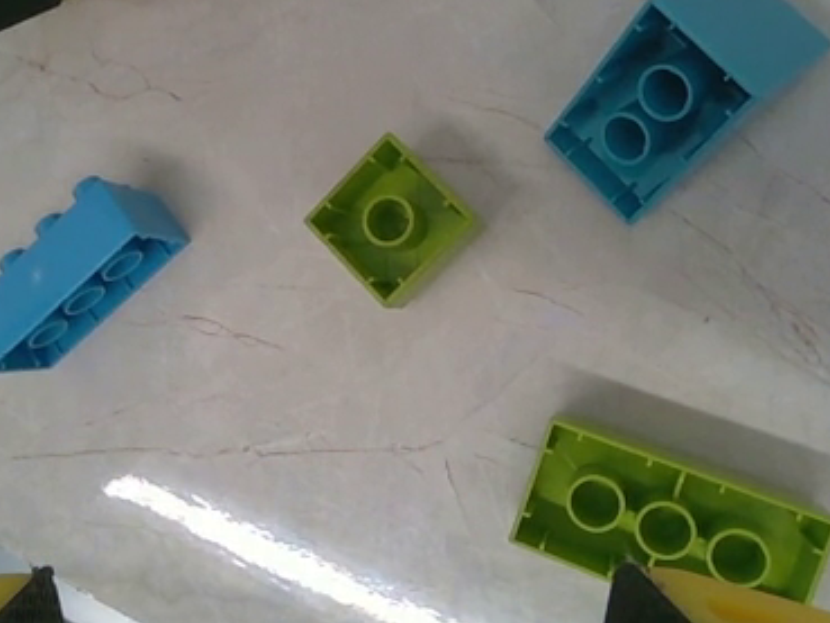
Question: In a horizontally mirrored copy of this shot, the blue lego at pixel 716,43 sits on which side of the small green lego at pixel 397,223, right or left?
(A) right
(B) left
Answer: B

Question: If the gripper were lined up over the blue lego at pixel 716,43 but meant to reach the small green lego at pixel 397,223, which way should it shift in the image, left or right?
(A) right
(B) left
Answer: B

